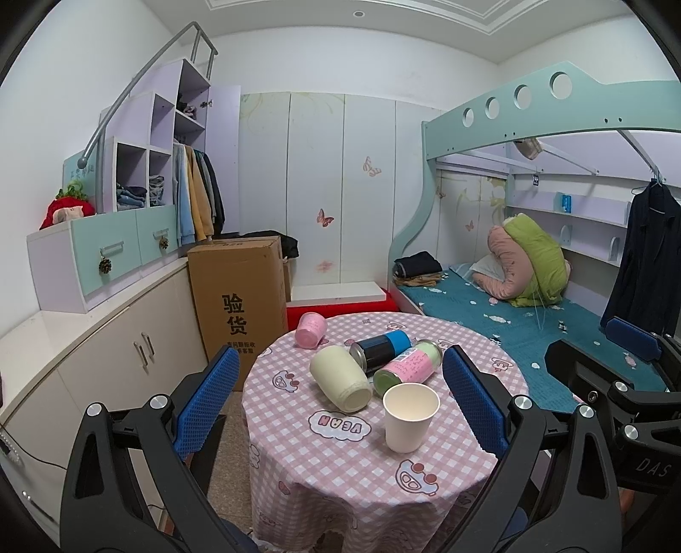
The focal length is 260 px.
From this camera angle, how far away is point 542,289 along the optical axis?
1279 mm

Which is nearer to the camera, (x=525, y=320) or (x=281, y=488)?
(x=281, y=488)

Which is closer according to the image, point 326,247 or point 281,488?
point 281,488

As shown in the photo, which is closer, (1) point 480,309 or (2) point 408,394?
(2) point 408,394

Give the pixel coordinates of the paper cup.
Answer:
(409, 418)

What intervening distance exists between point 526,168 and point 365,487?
2.280m

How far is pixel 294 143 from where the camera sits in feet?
5.462

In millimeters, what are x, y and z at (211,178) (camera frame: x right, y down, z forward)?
(-839, -616, 1461)

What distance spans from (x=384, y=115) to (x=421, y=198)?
0.704m

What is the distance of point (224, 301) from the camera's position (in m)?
1.172

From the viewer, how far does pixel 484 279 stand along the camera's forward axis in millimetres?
1648

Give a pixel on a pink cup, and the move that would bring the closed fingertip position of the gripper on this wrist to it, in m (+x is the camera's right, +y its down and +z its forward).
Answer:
(310, 330), offset (-0.066, 0.089, 0.433)

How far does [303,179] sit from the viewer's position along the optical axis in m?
1.752

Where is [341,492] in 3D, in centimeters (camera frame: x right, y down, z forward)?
(0.0, 26.8, 23.7)

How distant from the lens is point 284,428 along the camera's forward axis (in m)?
0.345

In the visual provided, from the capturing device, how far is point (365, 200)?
1.858 metres

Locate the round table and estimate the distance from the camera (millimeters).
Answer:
[425, 468], 263 millimeters

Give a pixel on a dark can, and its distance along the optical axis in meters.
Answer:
(381, 348), 0.473 meters

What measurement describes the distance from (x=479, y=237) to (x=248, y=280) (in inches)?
74.69

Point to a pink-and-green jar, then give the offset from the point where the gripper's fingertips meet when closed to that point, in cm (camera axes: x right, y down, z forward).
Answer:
[406,364], offset (10.8, 11.5, 27.4)

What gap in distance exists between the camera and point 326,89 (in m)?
1.587

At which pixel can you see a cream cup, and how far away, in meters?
(340, 378), 0.378 meters

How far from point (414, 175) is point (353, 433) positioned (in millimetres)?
1887
